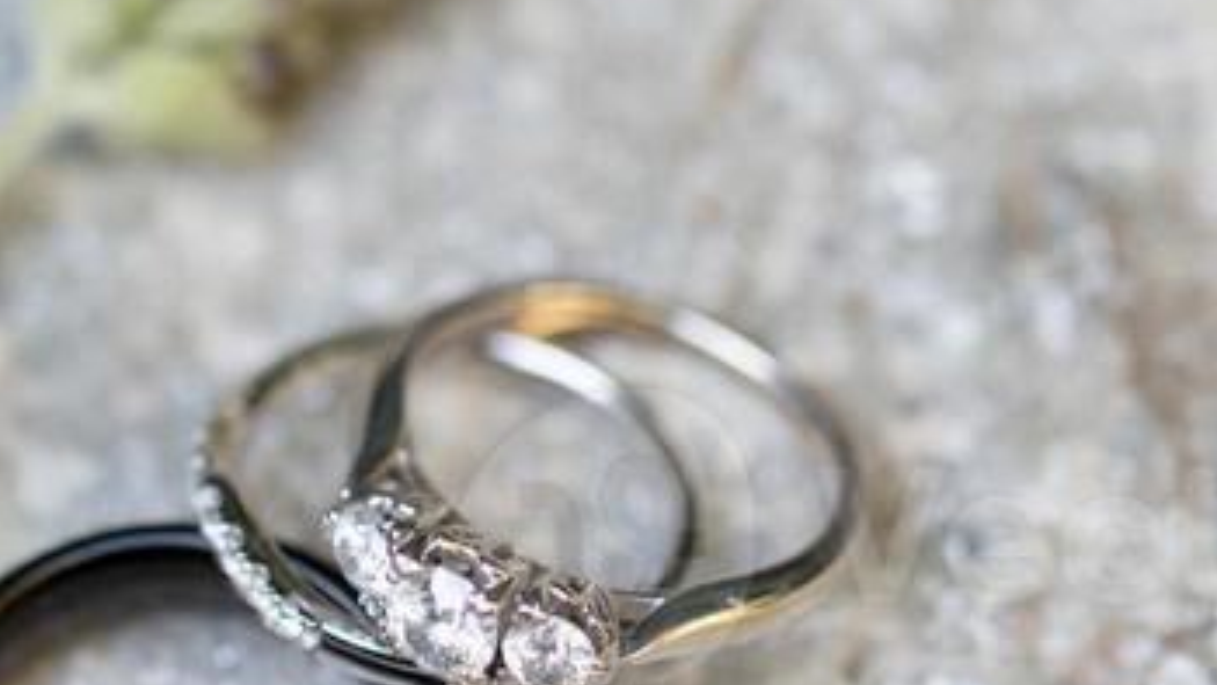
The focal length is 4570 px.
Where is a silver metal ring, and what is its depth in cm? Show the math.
Location: (519, 596)
Edges: (345, 568), (846, 443)
Size in pixels = √((846 − 345)² + (568 − 443)²) = 516 px
Actual size ≈ 2.0 cm
Depth = focal length × actual size ÷ size in pixels = 4570 × 2.0 ÷ 516 = 17.7 cm
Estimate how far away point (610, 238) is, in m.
0.197
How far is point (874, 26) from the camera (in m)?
0.203
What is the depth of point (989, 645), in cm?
18.4
